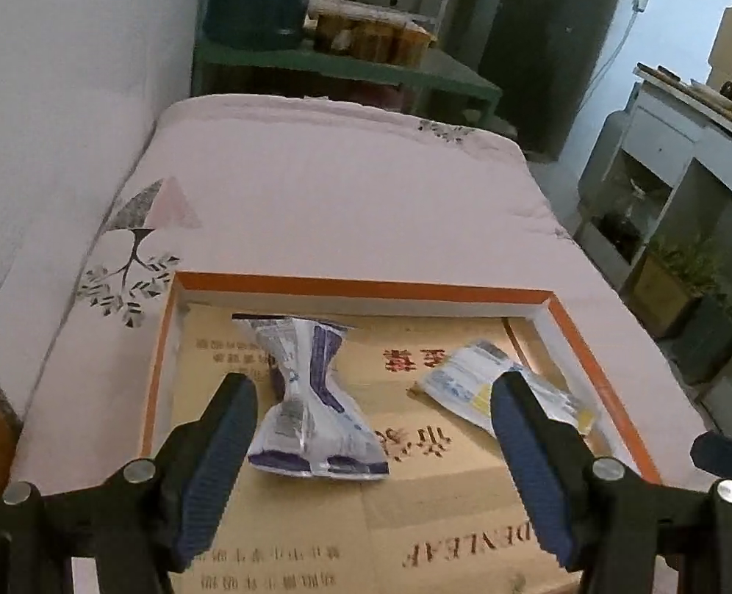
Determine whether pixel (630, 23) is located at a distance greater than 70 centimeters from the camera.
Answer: yes
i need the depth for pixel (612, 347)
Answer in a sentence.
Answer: From the viewpoint of this photo, pixel (612, 347) is 37.3 centimeters away.
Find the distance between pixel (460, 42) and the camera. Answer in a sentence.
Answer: From the lens, pixel (460, 42) is about 200.0 centimeters away.
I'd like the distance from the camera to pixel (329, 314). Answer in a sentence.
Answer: From where the picture was taken, pixel (329, 314) is about 32.2 centimeters away.
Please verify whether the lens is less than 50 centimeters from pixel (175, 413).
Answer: yes
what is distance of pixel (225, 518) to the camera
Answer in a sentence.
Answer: From where the picture was taken, pixel (225, 518) is about 20.0 centimeters away.
